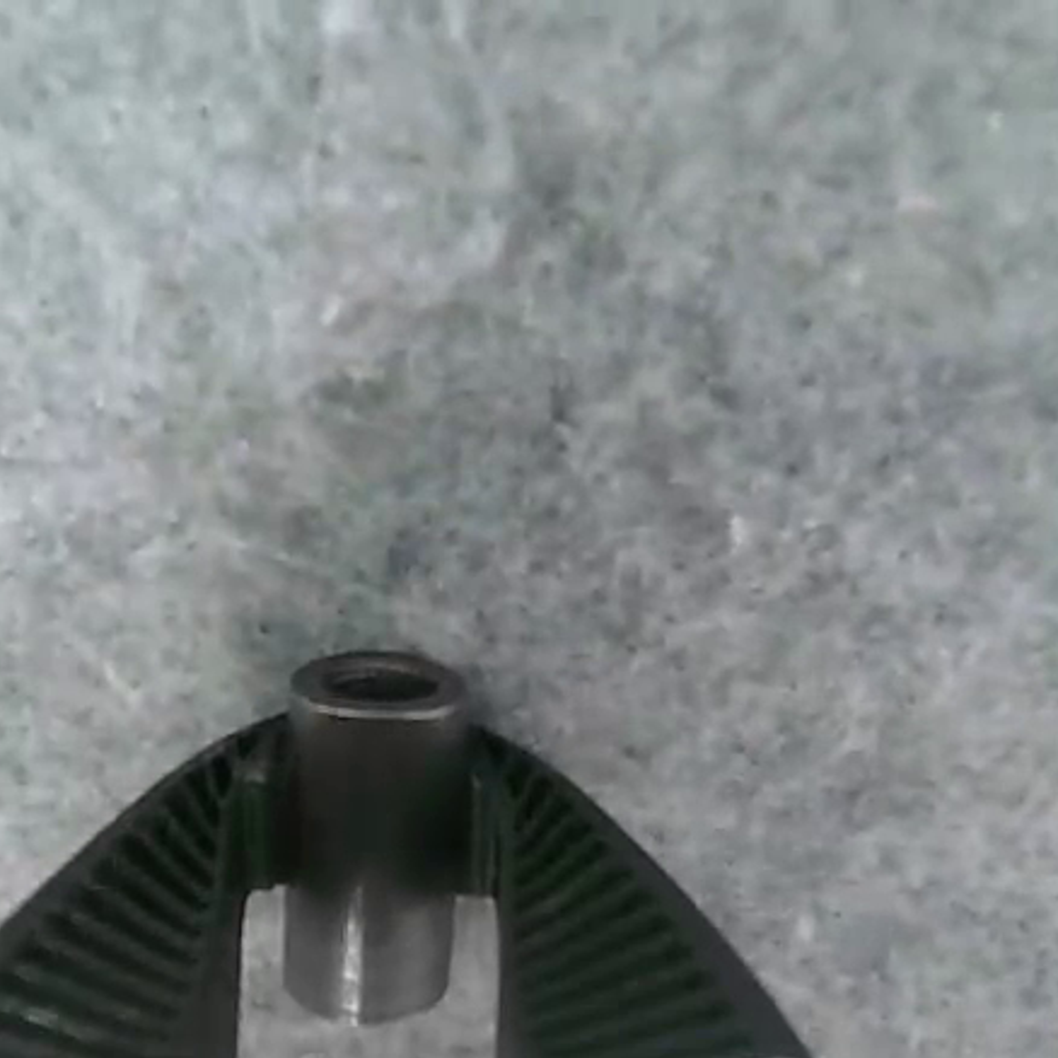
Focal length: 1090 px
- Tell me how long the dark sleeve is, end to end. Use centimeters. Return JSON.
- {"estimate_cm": 3.8}
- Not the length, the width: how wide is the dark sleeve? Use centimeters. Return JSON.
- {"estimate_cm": 2.1}
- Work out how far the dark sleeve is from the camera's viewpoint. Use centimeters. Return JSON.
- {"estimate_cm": 10.8}
